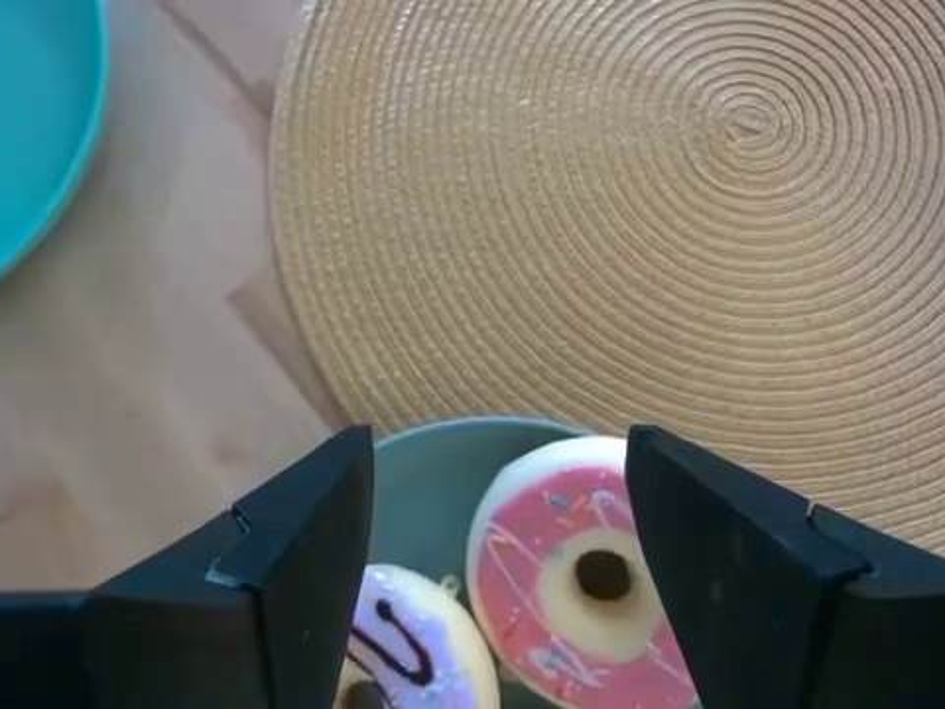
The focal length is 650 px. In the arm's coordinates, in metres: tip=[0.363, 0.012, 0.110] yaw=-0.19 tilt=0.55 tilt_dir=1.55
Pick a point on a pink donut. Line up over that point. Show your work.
Pink donut: at (585, 574)
Going straight down, the gripper lands at: (520, 468)
Gap right in the image ≈ 0.018 m
Gap up in the image ≈ -0.031 m
Image right, in the arm's axes = (cos(yaw), sin(yaw)) = (cos(-0.19), sin(-0.19)) = (0.982, -0.189)
Image up, in the arm's axes = (-sin(yaw), cos(yaw)) = (0.189, 0.982)
Move = gap right × image right + gap up × image up = 0.018 × (0.982, -0.189) + (-0.031) × (0.189, 0.982) = (0.012, -0.034) m
New position = tip + move = (0.363, 0.012) + (0.012, -0.034) = (0.375, -0.022) m
Length of the move = √(0.012² + (-0.034)²) = 0.036 m
Lined up already (within 0.02 m)? 0.036 ≥ 0.02, so no
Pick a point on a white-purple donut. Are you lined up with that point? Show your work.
White-purple donut: at (400, 650)
Going straight down, the gripper lands at: (520, 468)
Gap right in the image ≈ -0.034 m
Gap up in the image ≈ -0.050 m
Image right, in the arm's axes = (cos(yaw), sin(yaw)) = (cos(-0.19), sin(-0.19)) = (0.982, -0.189)
Image up, in the arm's axes = (-sin(yaw), cos(yaw)) = (0.189, 0.982)
Move = gap right × image right + gap up × image up = -0.034 × (0.982, -0.189) + (-0.050) × (0.189, 0.982) = (-0.043, -0.043) m
New position = tip + move = (0.363, 0.012) + (-0.043, -0.043) = (0.320, -0.031) m
Length of the move = √((-0.043)² + (-0.043)²) = 0.061 m
Lined up (within 0.02 m)? 0.061 ≥ 0.02, so no
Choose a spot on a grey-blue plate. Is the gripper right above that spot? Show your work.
Grey-blue plate: at (440, 463)
Going straight down, the gripper lands at: (520, 468)
Gap right in the image ≈ -0.027 m
Gap up in the image ≈ 0.001 m
Image right, in the arm's axes = (cos(yaw), sin(yaw)) = (cos(-0.19), sin(-0.19)) = (0.982, -0.189)
Image up, in the arm's axes = (-sin(yaw), cos(yaw)) = (0.189, 0.982)
Move = gap right × image right + gap up × image up = -0.027 × (0.982, -0.189) + 0.001 × (0.189, 0.982) = (-0.026, 0.006) m
New position = tip + move = (0.363, 0.012) + (-0.026, 0.006) = (0.337, 0.018) m
Length of the move = √((-0.026)² + 0.006²) = 0.027 m
Lined up (within 0.02 m)? 0.027 ≥ 0.02, so no
